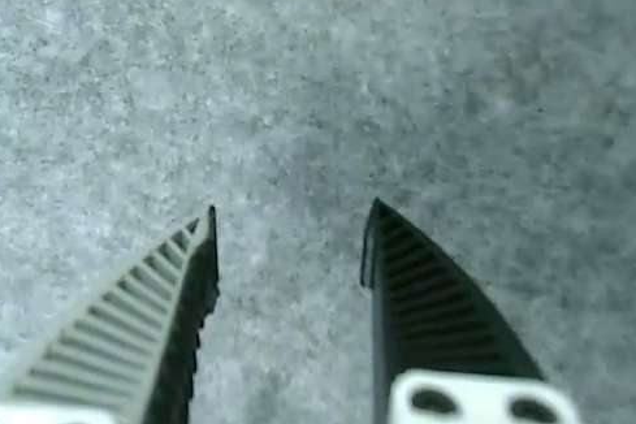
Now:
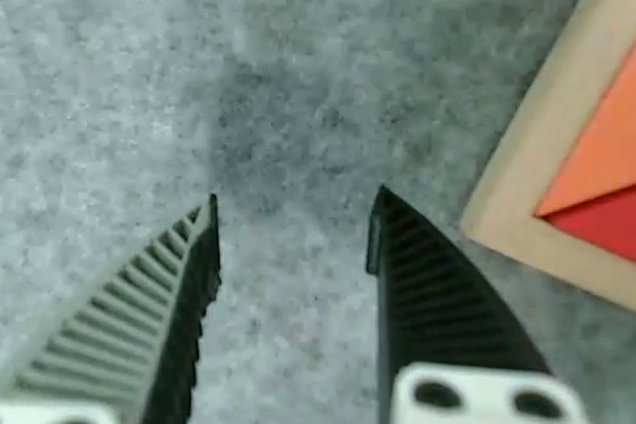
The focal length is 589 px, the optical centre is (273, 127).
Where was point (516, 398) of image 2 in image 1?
on the gripper
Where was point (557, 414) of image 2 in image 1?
on the gripper
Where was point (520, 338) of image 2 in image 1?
on the gripper
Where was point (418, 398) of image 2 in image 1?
on the gripper
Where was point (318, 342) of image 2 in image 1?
out of view
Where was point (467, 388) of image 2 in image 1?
on the gripper
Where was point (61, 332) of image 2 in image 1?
on the gripper
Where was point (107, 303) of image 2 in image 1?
on the gripper
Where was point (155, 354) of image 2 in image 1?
on the gripper
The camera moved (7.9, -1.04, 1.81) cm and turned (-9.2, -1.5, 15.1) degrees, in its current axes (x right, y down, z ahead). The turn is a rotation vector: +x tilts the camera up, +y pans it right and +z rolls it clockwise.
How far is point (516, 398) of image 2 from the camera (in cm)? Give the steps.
Match in image 1: it moves with the camera, so can't triangulate
Depth ≈ 7.2 cm
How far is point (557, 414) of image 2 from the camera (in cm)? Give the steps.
Match in image 1: it moves with the camera, so can't triangulate
Depth ≈ 7.0 cm
